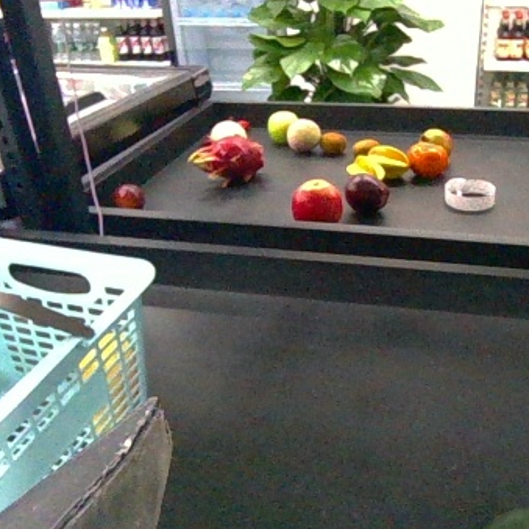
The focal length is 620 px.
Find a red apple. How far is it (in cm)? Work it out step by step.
Location: (317, 203)
Edge pixels: (292, 201), (342, 201)
Span in pixels = 342 − 292 = 50 px
Real span ≈ 9.1 cm
Distance = focal length × real span / span in pixels = 620 × 9.1 / 50 = 112.8 cm
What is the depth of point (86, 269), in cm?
59.9
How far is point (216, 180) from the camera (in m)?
1.336
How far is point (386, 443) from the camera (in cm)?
68.9
